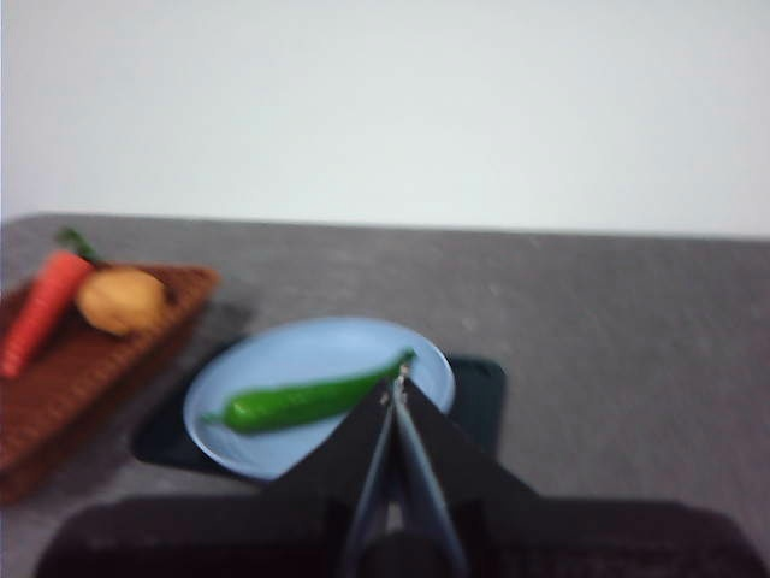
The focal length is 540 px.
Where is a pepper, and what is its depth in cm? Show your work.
Location: (292, 403)
Endpoints: (216, 422), (397, 375)
Apparent size = sqrt((397 - 216)**2 + (422 - 375)**2) = 187 px
Physical size ~ 14.3 cm
Depth = focal length * physical size / apparent size = 540 * 14.3 / 187 = 41.3 cm
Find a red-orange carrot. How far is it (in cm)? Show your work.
Location: (65, 270)
Endpoints: (24, 303), (55, 324)
Apparent size = sqrt((55 - 24)**2 + (324 - 303)**2) = 37 px
Physical size ~ 3.8 cm
Depth = focal length * physical size / apparent size = 540 * 3.8 / 37 = 55.5 cm
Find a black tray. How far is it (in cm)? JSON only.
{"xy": [161, 442], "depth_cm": 41.0}
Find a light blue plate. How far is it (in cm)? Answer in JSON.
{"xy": [325, 348], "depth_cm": 49.5}
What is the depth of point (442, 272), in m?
0.659
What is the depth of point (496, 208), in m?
0.761
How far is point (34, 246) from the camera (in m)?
0.833
